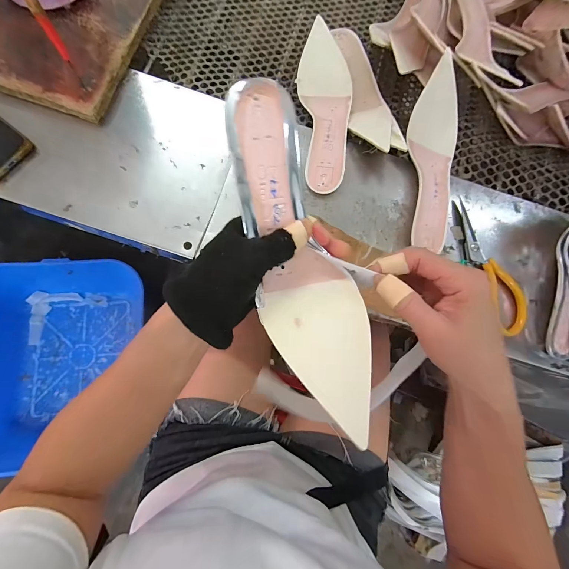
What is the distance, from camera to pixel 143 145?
380mm

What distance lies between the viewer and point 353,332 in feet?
0.695

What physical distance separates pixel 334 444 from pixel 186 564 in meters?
0.307

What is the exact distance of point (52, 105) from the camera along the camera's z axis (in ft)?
1.210

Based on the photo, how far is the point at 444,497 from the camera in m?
0.268

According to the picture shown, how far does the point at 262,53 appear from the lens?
452 mm

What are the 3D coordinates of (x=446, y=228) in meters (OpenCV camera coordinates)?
(0.224, -0.077, 0.383)

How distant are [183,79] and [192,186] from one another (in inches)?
7.23

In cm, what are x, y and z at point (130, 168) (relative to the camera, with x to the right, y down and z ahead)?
(-20.7, -15.6, 37.5)

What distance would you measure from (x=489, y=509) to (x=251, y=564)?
19.5 centimetres

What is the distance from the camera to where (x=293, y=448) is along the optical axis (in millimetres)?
405

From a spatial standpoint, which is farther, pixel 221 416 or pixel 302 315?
pixel 221 416

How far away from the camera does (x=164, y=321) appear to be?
21.0 centimetres

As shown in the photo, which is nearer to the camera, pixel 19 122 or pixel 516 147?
pixel 19 122

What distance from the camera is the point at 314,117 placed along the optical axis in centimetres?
40.6

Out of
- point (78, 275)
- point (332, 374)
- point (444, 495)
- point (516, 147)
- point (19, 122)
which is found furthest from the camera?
point (78, 275)

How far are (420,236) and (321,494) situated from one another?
0.345m

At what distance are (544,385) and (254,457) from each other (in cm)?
103.6

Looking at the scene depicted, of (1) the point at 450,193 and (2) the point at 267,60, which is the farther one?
(2) the point at 267,60

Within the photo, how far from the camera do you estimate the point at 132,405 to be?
0.740ft

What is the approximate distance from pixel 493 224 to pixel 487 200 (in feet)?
0.118

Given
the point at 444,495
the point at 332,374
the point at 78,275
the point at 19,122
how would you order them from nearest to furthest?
the point at 332,374, the point at 444,495, the point at 19,122, the point at 78,275

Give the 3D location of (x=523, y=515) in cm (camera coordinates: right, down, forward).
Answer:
(18.7, 18.1, 21.7)
